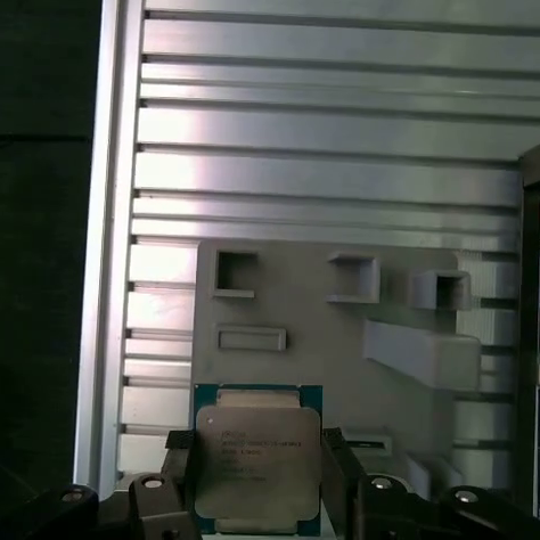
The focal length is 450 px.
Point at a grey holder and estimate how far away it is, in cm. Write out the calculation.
Pixel: (443, 360)
Edge pixels: (418, 381), (425, 330)
Apparent size = √((425 - 418)² + (381 - 330)²) = 51 px
Physical size ≈ 2.8 cm
Depth = focal length · physical size / apparent size = 450 · 2.8 / 51 = 24.7 cm
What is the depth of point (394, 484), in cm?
11.2
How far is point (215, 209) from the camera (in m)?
0.388
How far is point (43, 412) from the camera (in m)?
1.202
